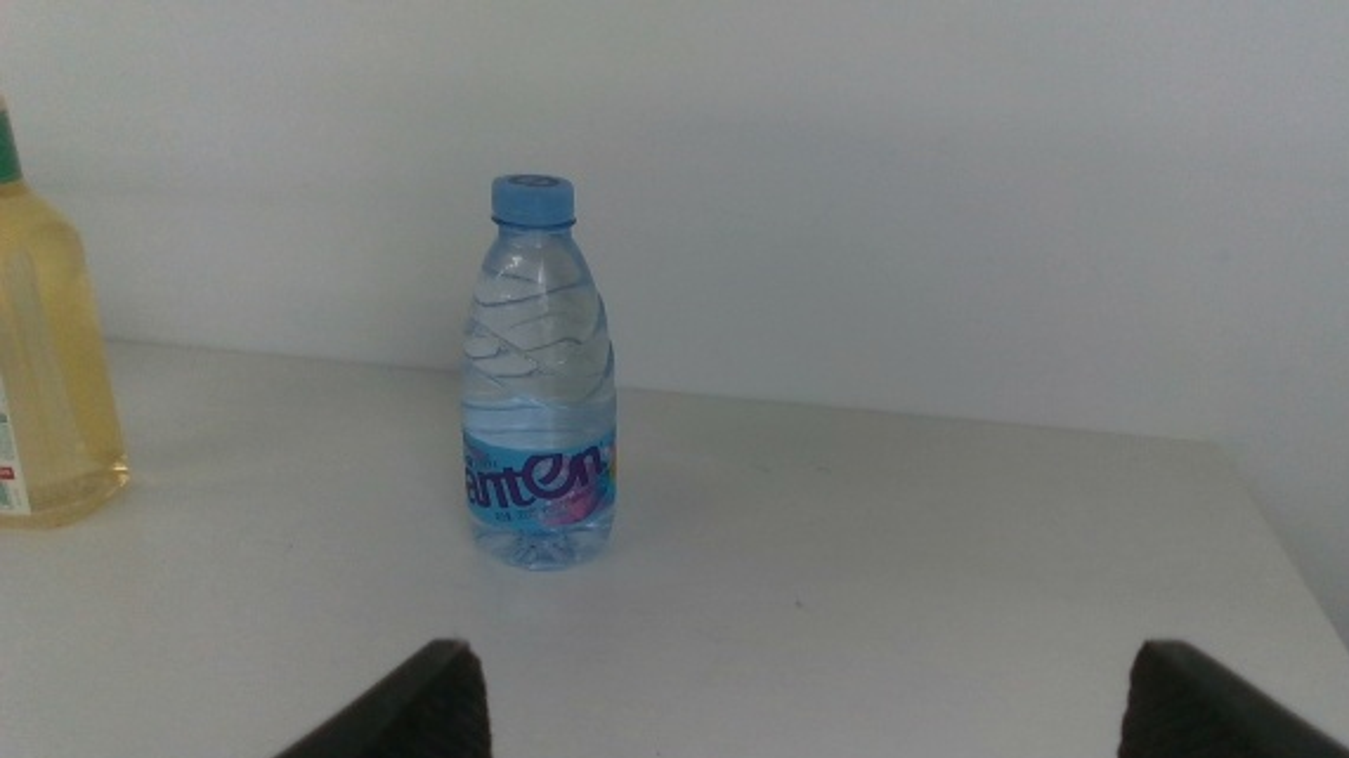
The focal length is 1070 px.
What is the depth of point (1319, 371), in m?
0.629
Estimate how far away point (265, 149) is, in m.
0.642
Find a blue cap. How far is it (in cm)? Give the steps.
Location: (532, 197)
Edges: (492, 201), (572, 201)
Size in the image = 572 - 492 = 80 px
Real size ≈ 3.2 cm
Distance from the camera = focal length · real size / size in the image = 1070 · 3.2 / 80 = 42.8 cm
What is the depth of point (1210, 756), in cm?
9.7
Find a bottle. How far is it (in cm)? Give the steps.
Location: (537, 364)
Edges: (538, 175), (538, 567)
Size in the image = 567 - 175 = 392 px
Real size ≈ 17.1 cm
Distance from the camera = focal length · real size / size in the image = 1070 · 17.1 / 392 = 46.7 cm
